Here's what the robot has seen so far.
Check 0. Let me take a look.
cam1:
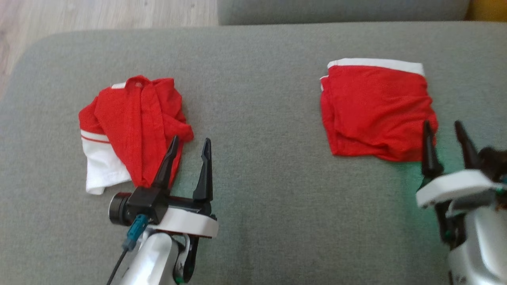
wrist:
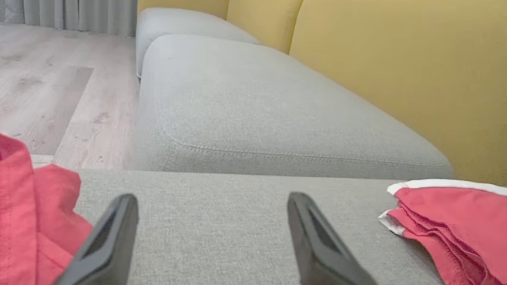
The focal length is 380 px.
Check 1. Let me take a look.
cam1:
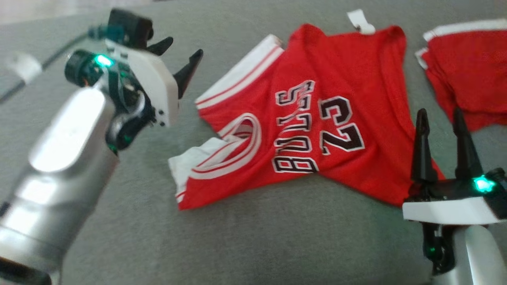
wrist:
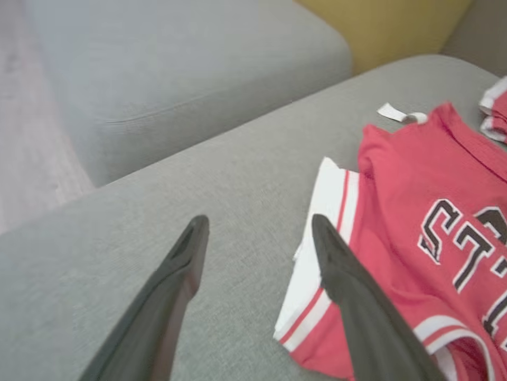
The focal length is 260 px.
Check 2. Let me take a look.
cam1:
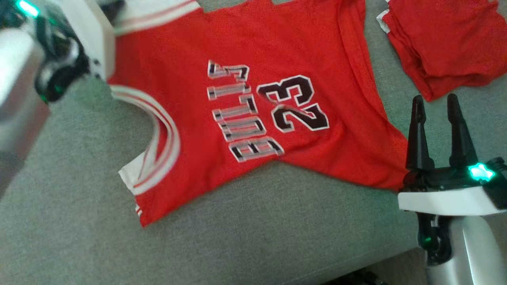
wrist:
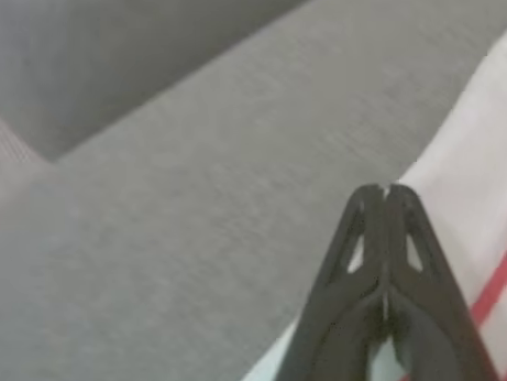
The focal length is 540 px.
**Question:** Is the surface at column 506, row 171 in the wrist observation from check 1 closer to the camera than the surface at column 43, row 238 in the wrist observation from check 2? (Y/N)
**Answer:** N.

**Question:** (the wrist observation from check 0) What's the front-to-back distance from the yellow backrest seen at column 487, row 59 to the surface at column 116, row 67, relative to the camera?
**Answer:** About 1.5 m.

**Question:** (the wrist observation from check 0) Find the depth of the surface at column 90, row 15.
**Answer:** About 3.2 m.

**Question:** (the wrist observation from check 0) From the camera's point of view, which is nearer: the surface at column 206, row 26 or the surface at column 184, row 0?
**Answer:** The surface at column 206, row 26.

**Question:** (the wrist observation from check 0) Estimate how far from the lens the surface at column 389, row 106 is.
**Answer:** About 1.0 m.

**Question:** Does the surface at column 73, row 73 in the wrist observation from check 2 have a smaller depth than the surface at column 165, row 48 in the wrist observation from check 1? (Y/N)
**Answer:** Y.

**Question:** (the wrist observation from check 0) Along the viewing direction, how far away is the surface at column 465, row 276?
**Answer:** About 0.3 m.

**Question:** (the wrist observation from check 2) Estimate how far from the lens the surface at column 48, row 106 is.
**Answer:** About 0.4 m.

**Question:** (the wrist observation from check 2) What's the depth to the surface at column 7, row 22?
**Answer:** About 0.3 m.

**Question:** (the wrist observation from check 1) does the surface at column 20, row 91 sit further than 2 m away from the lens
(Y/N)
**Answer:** N.

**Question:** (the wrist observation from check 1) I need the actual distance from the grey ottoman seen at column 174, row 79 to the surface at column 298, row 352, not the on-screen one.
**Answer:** About 0.4 m.

